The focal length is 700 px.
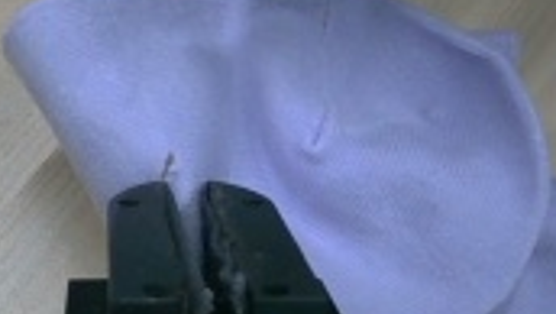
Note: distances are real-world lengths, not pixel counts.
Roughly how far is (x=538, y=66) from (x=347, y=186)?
0.093m

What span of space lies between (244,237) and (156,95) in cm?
3.2

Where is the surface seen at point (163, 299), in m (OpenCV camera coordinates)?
(-0.012, 0.014, 0.070)

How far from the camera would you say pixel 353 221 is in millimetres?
110

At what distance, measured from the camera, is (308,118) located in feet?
0.373

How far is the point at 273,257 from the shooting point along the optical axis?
8.0cm

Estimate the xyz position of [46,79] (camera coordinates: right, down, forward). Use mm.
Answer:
(-35, -12, 104)

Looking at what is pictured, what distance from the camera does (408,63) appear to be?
121mm

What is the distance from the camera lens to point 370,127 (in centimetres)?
11.5

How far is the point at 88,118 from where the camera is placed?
4.01 inches

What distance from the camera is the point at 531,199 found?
0.116 m

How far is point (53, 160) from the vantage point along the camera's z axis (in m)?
0.144

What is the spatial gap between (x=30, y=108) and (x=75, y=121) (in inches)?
2.07

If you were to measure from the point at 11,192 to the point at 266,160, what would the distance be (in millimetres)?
60

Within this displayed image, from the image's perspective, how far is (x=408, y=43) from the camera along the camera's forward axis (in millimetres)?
122

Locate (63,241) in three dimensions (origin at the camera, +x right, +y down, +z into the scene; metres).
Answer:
(-0.043, 0.017, 0.135)

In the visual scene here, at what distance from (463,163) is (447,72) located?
1.6 centimetres
